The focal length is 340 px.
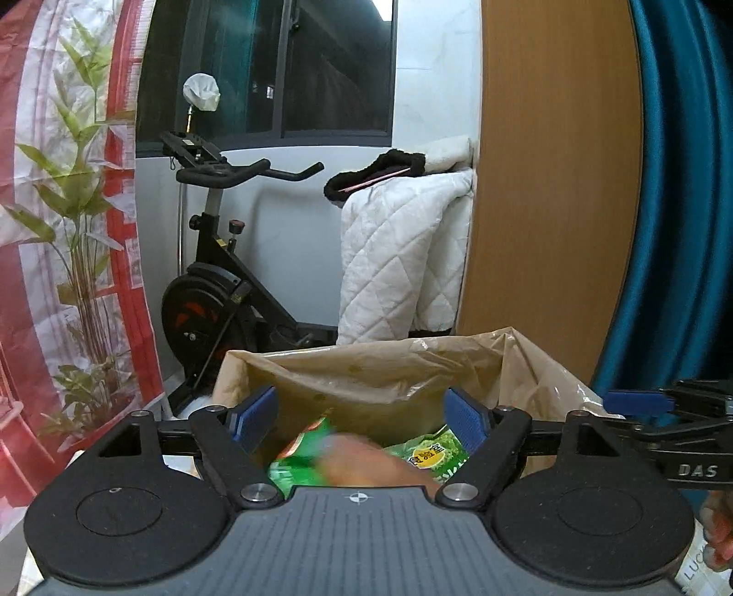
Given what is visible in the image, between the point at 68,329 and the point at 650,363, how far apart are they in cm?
130.1

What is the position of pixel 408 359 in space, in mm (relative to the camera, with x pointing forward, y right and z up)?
(327, 44, -47)

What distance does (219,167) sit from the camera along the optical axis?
0.876m

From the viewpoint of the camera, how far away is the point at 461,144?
75.1 centimetres

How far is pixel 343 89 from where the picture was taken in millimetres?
1172

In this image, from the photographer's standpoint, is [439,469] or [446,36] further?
[446,36]

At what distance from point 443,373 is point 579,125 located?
48.1 cm

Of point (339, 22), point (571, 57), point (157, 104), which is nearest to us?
point (571, 57)

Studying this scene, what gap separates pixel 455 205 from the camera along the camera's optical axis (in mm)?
728

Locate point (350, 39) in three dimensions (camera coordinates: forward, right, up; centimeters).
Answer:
(108.6, -5.0, 111.6)

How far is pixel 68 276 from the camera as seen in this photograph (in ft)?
1.997

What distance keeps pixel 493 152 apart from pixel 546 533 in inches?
22.42

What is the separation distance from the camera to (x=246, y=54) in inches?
48.58

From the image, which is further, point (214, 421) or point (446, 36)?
point (446, 36)

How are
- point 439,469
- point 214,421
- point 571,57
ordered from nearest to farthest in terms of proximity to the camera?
point 214,421
point 439,469
point 571,57

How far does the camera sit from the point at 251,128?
1334 mm

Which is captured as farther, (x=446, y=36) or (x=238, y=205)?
(x=238, y=205)

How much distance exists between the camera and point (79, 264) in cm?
63.7

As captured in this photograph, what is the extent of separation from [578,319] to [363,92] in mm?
1135

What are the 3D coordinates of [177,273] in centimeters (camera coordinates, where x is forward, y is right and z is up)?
(134.8, -81.8, 16.3)

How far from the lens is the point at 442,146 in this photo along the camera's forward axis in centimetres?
76.8

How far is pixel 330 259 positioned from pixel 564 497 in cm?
125.3

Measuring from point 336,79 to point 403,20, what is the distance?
1.259 feet
